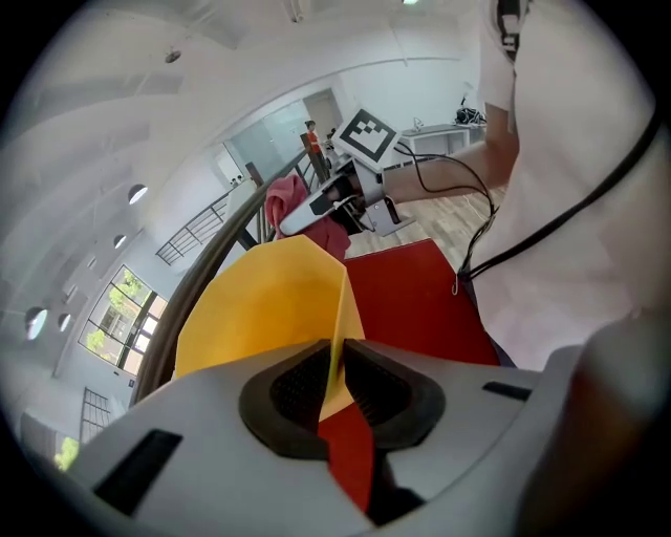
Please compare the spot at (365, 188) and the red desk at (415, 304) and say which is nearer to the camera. The closer one is the spot at (365, 188).
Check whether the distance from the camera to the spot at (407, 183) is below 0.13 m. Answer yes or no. no
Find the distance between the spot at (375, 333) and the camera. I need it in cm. The spot at (375, 333) sits about 35.3 cm away.
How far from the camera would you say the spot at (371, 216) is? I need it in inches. Depth: 7.8 in.
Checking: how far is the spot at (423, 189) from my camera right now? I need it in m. Looks like 0.214 m.
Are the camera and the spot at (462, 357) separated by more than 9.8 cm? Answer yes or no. yes
